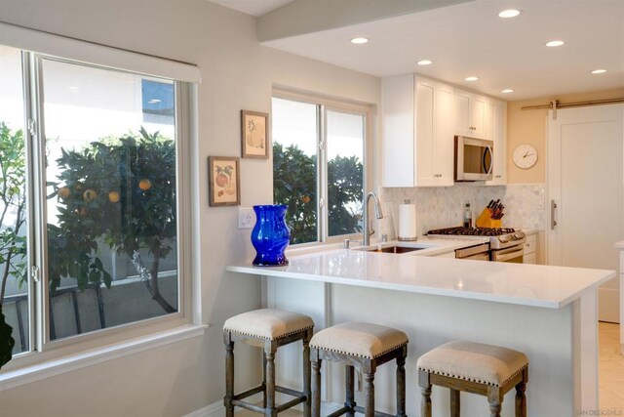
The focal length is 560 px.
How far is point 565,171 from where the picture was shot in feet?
19.1

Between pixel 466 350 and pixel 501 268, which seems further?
pixel 501 268

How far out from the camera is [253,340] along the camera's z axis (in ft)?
9.54

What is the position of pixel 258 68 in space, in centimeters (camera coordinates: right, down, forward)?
(-33, -87, 353)

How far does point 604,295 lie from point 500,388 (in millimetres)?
4083

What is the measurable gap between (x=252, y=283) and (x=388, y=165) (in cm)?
174

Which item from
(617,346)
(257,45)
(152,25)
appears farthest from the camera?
(617,346)

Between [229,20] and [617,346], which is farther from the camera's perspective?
[617,346]

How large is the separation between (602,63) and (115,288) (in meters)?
3.77

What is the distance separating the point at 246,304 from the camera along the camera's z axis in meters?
3.47

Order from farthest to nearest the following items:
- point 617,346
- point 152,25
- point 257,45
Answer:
point 617,346 > point 257,45 > point 152,25

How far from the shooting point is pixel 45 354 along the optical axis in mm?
2537

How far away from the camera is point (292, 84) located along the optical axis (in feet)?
12.4

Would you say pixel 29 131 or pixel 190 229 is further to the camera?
pixel 190 229

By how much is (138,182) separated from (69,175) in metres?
0.39

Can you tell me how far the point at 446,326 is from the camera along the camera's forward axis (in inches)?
110

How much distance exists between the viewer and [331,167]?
434cm

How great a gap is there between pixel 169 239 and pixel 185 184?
0.33m

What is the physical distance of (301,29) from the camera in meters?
3.32

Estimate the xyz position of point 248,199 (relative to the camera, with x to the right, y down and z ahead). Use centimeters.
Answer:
(-40, -5, 348)

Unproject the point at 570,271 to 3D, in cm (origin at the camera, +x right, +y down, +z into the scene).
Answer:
(132, 32, 286)

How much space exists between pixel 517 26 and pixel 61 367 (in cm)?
293

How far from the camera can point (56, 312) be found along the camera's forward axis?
2588mm
